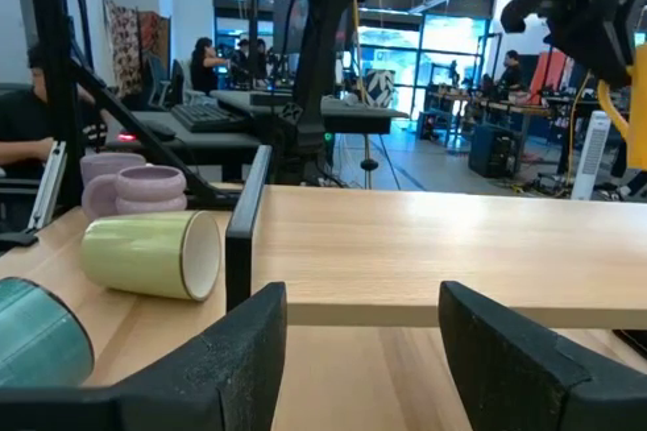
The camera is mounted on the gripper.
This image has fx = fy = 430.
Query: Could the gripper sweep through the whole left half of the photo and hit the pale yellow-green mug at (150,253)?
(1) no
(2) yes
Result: (2)
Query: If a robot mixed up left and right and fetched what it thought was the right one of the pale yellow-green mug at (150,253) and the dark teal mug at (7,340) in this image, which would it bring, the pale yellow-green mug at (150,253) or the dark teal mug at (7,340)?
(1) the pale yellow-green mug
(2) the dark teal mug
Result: (2)
